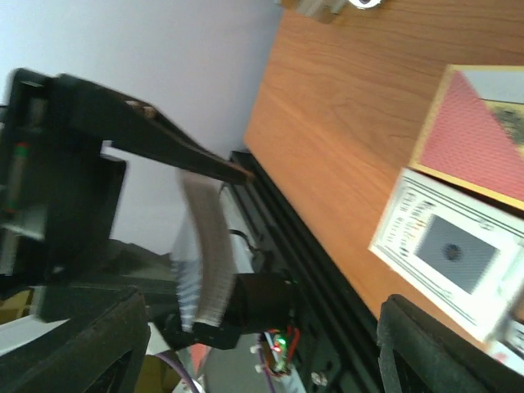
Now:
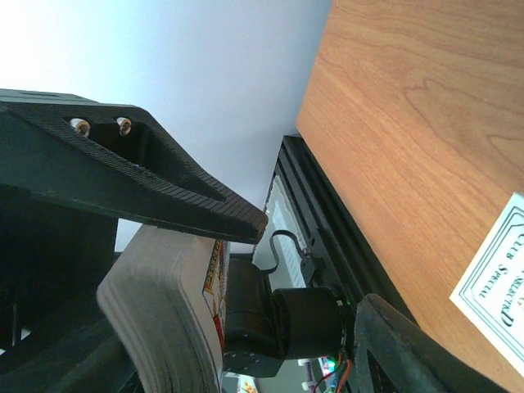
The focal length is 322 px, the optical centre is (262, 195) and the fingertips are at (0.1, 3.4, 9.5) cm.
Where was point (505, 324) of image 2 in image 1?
[404, 256]
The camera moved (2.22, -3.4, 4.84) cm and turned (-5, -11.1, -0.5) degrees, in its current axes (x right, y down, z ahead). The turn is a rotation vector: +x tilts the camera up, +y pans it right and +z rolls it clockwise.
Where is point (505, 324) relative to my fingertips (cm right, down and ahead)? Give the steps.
Match in image 1: (404, 256)
Lens distortion: small
Corrected for the turn = (404, 256) rotated by (5, 11.1, 0.5) degrees = (483, 234)
Shift in y = 234 - 324 = -90 px
Pixels from centre = 234 - 195 = 39 px
Depth = (focal length * move down - pixels from centre * move ahead) / shift = (322 * (-3.4) - 39 * 4.84) / (-90) = (-1094.8 - 188.76) / (-90) = -1283.56 / (-90) = 14.3 cm
Right of the camera: about 11.0 cm
Down from the camera: about 5.8 cm
From the fingertips = (right, down, depth) - fingertips = (11.0, 5.8, 14.3) - (0.1, 3.4, 9.5) = (10.9, 2.4, 4.8) cm
Between the fingers? no
